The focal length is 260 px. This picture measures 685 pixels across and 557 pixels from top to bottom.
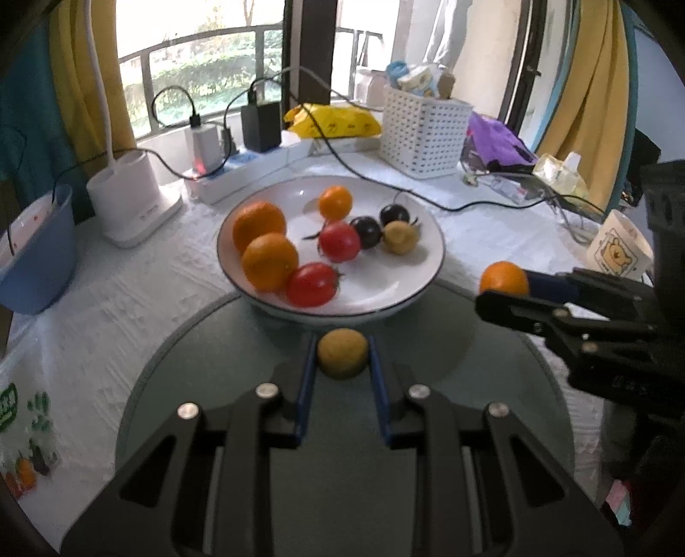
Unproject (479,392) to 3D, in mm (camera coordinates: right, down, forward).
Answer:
(91, 75, 142)

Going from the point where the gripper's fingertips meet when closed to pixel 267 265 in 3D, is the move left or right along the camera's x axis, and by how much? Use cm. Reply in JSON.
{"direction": "left", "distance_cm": 4.4}

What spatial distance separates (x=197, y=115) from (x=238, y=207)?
0.155 m

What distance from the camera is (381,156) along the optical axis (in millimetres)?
360

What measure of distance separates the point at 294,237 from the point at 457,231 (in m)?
0.167

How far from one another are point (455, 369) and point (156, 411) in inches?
7.61

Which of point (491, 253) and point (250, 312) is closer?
point (250, 312)

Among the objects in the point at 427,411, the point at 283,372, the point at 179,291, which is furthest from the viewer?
the point at 179,291

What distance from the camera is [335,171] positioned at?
323 millimetres

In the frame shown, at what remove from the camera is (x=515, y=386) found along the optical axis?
14.3 centimetres

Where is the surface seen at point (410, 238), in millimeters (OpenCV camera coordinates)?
(56, -31, 201)

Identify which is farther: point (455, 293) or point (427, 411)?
point (455, 293)

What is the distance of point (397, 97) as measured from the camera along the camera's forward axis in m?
0.277

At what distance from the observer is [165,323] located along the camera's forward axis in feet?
0.531

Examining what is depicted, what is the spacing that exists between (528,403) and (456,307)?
0.312 feet

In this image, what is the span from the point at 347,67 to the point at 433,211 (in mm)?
2053

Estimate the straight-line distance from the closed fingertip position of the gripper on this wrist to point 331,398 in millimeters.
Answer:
36

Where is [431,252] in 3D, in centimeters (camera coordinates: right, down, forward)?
(7.0, -1.9, 19.4)

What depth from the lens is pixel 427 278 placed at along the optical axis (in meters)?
0.165

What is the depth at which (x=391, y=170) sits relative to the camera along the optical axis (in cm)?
33.7

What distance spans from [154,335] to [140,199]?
180mm

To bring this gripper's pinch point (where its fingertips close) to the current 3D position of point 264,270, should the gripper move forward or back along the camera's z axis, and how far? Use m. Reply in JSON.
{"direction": "forward", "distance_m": 0.027}

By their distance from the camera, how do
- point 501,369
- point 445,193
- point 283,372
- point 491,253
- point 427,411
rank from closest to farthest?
point 427,411
point 283,372
point 501,369
point 491,253
point 445,193

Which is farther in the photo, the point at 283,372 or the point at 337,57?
the point at 337,57

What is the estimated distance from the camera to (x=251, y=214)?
17.7 cm

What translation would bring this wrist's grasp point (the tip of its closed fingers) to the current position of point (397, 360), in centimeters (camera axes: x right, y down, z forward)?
(3.6, 1.7, 2.7)

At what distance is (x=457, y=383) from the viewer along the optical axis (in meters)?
0.147
